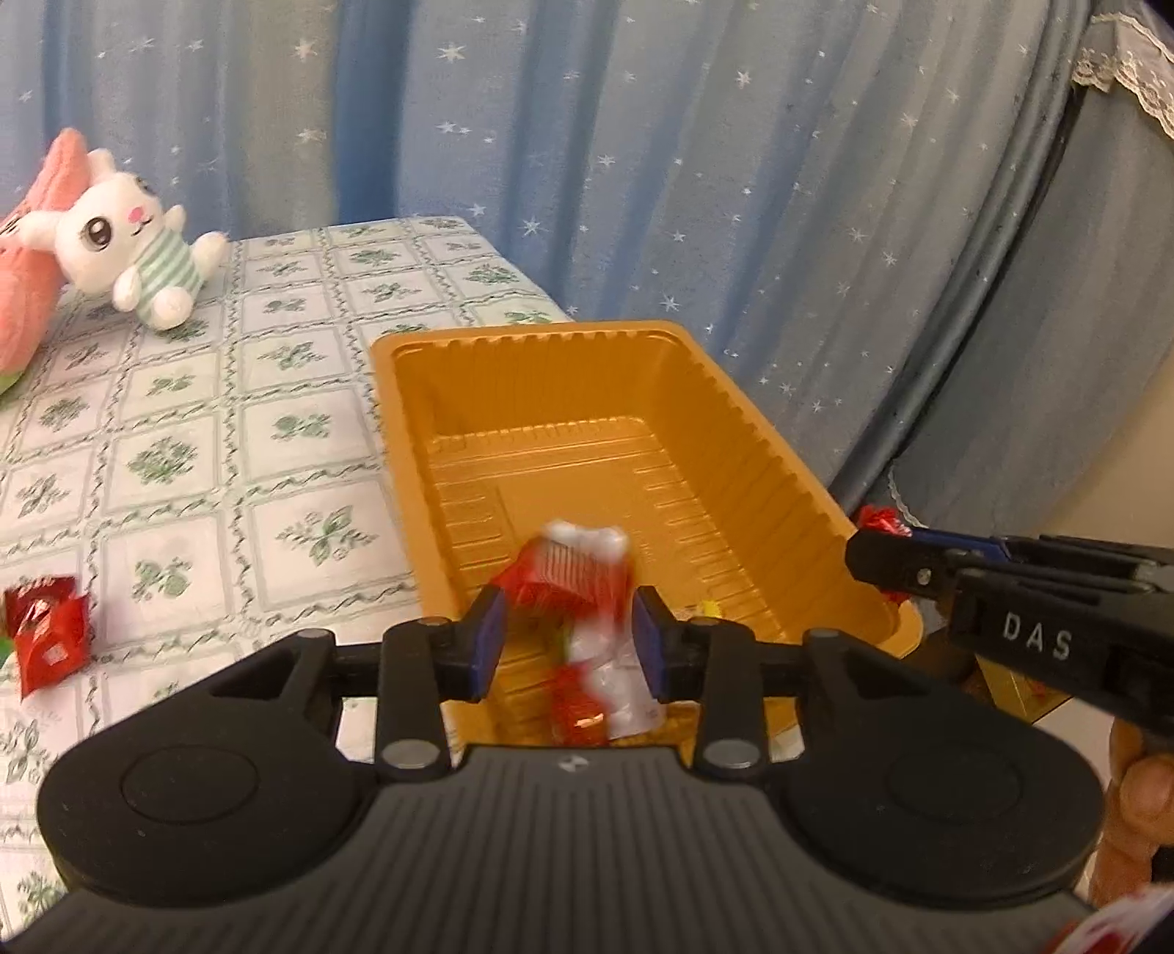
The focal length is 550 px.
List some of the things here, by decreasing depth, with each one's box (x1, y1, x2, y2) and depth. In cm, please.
blue star curtain: [0, 0, 1088, 506], 81.8 cm
orange plastic tray: [372, 321, 921, 744], 35.1 cm

